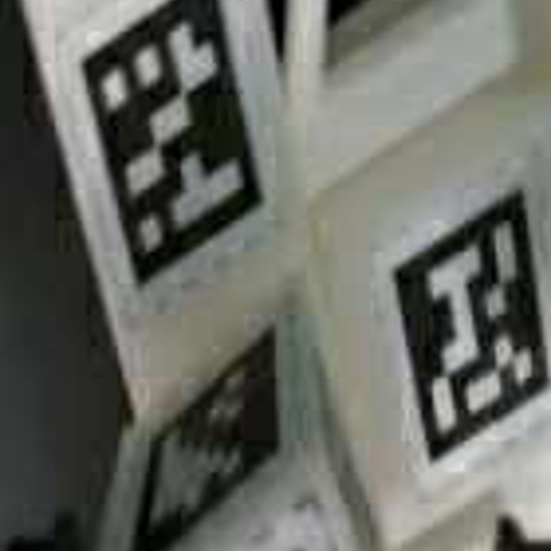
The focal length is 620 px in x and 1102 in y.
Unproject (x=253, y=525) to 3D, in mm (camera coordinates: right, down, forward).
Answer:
(-2, 15, 66)

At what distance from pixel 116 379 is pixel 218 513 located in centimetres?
13.8

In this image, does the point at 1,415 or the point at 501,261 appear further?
the point at 1,415

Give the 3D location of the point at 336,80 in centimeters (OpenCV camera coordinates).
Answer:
(1.0, -1.8, 10.0)

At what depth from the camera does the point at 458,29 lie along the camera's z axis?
9.8 cm

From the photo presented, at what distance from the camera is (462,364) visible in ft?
0.329

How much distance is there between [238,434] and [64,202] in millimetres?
129

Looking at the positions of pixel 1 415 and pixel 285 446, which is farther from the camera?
pixel 1 415

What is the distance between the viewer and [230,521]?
0.224 feet

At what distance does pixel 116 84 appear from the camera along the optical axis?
0.283ft

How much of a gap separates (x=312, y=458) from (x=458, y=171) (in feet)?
0.136

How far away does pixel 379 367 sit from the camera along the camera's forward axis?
0.099 meters

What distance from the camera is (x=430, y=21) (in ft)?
0.327

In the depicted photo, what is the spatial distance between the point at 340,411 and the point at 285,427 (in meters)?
0.020

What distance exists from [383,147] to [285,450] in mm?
42

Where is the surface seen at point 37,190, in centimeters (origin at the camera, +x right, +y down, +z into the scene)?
(-7.3, -1.5, 18.8)

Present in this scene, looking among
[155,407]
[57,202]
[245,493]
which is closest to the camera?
[245,493]

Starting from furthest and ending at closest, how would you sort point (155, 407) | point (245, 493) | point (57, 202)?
point (57, 202) > point (155, 407) > point (245, 493)

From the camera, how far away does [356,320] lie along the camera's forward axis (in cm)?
9.7

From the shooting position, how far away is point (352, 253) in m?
0.095

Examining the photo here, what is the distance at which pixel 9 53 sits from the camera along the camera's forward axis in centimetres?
17.9

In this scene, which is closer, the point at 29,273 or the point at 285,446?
the point at 285,446
